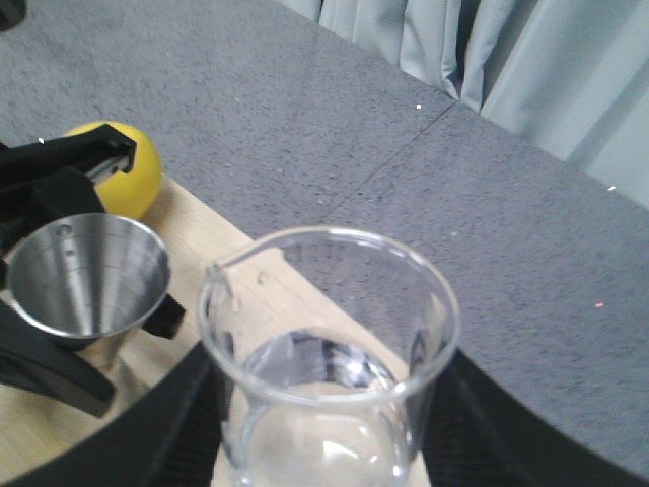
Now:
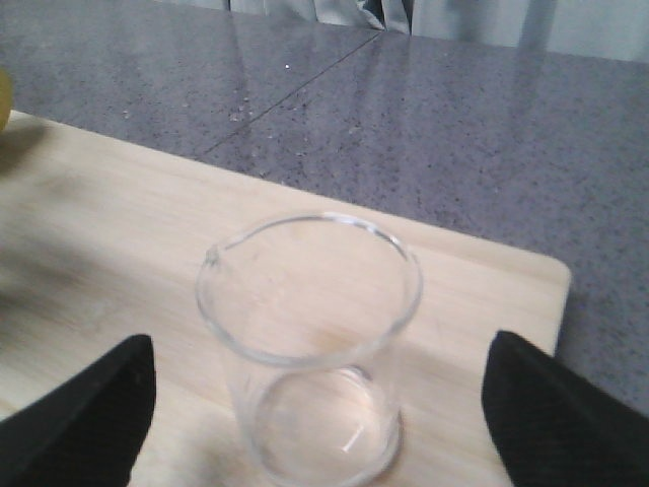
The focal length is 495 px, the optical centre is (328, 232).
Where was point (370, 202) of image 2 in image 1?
hidden
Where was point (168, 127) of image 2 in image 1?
[266, 197]
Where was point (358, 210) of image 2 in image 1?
hidden
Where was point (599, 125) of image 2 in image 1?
[611, 292]
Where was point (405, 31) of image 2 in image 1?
[475, 109]
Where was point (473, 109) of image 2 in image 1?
[516, 241]
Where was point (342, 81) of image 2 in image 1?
[413, 171]
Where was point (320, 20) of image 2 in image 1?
[402, 68]
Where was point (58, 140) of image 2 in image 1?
[186, 214]
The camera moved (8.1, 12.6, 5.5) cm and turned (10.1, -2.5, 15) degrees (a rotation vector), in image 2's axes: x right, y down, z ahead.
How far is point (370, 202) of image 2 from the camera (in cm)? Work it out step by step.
In image 1: hidden, so can't triangulate
Estimated depth ≈ 26.6 cm
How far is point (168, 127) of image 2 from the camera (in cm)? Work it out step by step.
In image 1: (266, 197)
Lens distortion: small
With the camera's turn undone = (266, 197) rotated by (-10.1, 2.5, -15) degrees = (292, 298)
Shift in y = 298 − 127 = 171 px
Pixels from centre = 298 − 232 = 66 px
Depth = (focal length × move down − pixels from centre × move ahead) / shift = (495 × 12.6 − 66 × 5.5) / 171 = (6237 − 363) / 171 = 5874 / 171 = 34.4 cm
